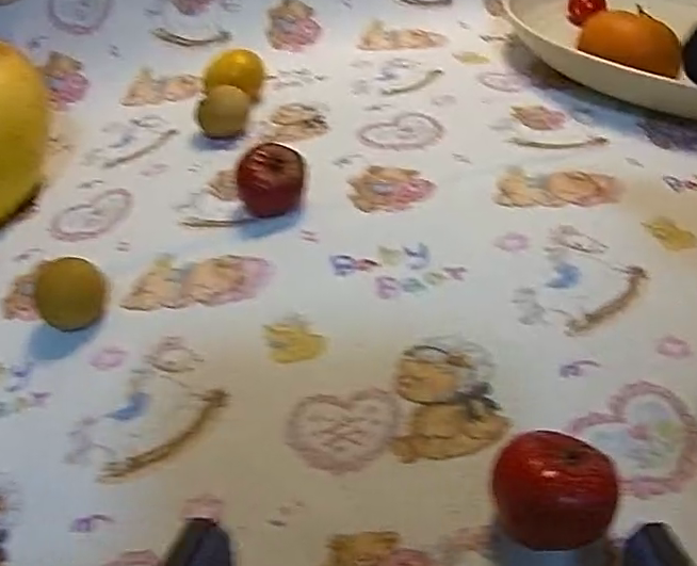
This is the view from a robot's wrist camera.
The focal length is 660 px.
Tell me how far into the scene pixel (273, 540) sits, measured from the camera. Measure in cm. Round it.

14 cm

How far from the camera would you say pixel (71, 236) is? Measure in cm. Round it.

24 cm

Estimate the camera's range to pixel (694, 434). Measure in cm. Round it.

14 cm

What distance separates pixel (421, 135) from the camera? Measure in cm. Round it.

27 cm

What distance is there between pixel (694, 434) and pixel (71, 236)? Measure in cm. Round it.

22 cm

